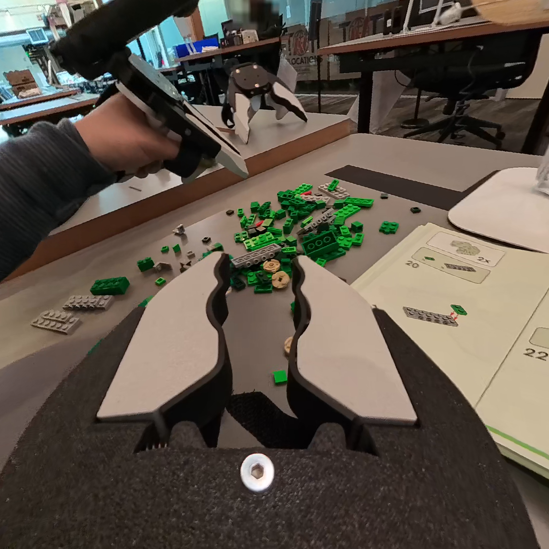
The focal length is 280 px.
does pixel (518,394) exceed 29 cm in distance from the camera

no

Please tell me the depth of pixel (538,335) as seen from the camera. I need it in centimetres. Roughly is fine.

around 17 cm

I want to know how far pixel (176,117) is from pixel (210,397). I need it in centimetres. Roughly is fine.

around 24 cm

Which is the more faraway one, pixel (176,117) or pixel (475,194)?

pixel (475,194)

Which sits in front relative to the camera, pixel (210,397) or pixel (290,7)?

pixel (210,397)

